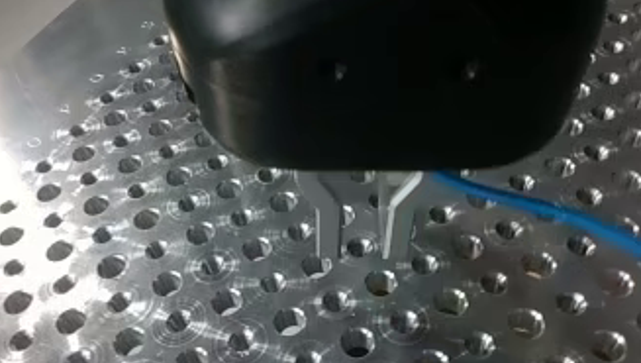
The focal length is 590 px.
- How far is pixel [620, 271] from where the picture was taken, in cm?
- Somewhere near 16.5 cm.
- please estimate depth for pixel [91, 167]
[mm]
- That's 215 mm.
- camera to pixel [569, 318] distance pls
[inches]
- Its depth is about 6.2 in.
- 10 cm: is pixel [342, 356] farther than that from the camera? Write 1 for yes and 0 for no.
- 1
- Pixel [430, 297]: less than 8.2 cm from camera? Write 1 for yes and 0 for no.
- 0
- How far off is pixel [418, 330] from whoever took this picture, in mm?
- About 159 mm from the camera.
